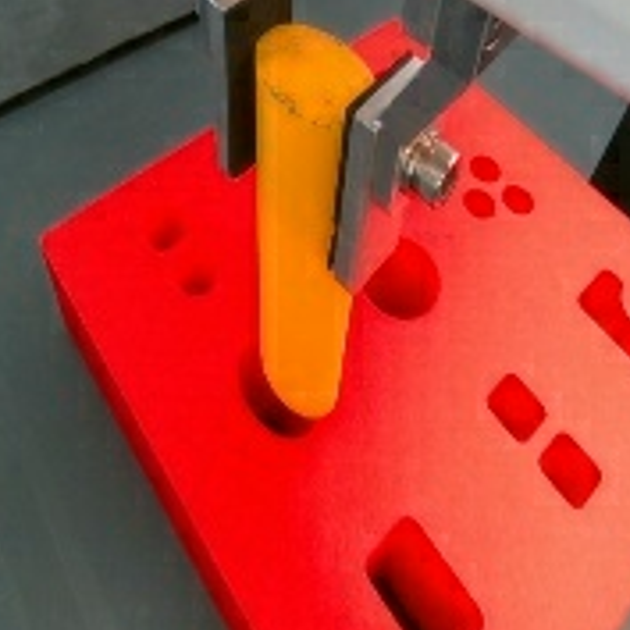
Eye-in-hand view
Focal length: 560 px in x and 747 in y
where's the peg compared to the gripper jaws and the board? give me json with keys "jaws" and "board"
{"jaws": "between them", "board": "above it, at one of its holes"}
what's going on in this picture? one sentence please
a metal gripper is holding an orange peg upright over a round hole in a red board that has several differently shaped holes.
What's the extra depth of the surface at (158, 33) beyond the surface at (247, 492)? [cm]
19.5 cm
The red block @ (250, 549) is how far from the camera? [cm]
18.7 cm
Of the two, the surface at (532, 425) and the surface at (272, 58), which one is farther back?
The surface at (532, 425)
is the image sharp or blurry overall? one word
blurry
